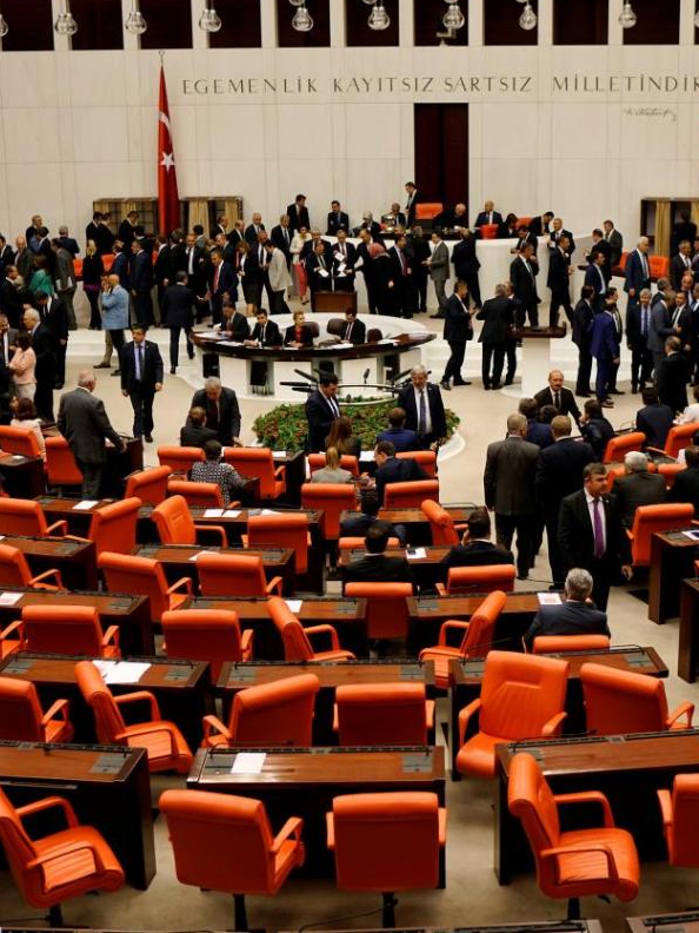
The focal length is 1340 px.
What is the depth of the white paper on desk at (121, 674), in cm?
699.2
